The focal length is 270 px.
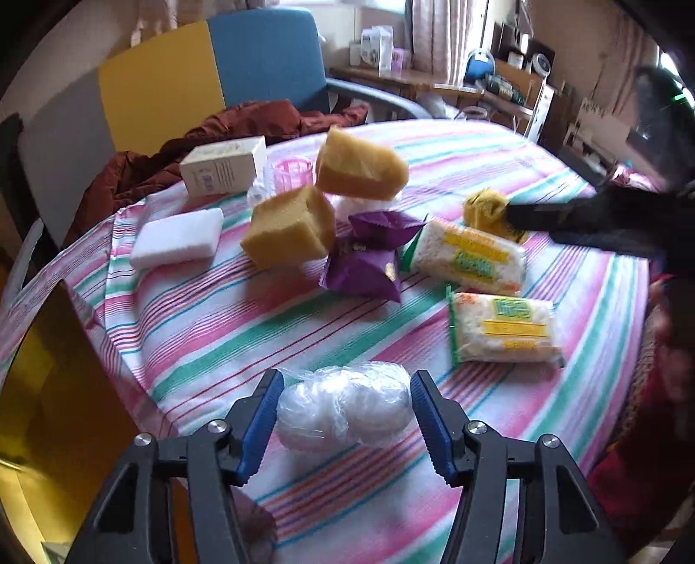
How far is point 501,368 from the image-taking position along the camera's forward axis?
0.549 ft

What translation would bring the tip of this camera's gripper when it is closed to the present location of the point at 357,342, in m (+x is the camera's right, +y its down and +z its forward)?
(0.008, -0.008, 0.049)

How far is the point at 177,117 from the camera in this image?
1.786 feet

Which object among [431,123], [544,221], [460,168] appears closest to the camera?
[544,221]

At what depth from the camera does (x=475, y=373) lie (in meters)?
0.17

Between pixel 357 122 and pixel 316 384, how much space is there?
0.59 meters

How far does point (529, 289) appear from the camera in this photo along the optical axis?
0.21 m

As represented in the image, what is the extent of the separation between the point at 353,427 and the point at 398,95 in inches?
41.01

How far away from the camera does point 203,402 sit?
149mm

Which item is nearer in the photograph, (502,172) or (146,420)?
(146,420)

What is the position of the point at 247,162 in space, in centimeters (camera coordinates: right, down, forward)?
(-10.8, -15.4, 25.0)

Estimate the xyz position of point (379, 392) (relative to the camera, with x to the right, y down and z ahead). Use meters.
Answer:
(0.015, 0.040, 0.114)

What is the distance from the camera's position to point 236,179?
0.27 m

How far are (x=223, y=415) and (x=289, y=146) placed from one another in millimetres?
377

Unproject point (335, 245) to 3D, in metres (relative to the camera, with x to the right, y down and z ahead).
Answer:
(-0.008, -0.042, 0.192)

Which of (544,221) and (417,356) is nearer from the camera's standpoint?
(544,221)

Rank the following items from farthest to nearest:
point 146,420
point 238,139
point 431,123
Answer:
point 431,123, point 238,139, point 146,420

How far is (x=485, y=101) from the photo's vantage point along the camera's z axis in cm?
118.5

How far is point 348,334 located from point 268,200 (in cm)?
13.0

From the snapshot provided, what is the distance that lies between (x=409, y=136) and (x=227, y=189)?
12.73 inches

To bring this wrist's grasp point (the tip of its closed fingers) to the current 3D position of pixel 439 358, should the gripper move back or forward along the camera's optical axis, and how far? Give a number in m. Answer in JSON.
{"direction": "forward", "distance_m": 0.043}

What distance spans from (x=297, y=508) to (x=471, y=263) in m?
0.21

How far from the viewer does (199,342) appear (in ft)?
0.57

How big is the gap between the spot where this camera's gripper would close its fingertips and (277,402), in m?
0.04

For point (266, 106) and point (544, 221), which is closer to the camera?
point (544, 221)

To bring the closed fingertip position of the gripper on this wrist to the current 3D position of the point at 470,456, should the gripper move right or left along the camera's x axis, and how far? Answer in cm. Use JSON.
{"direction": "right", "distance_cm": 3.8}

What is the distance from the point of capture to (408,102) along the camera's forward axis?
1.910 feet
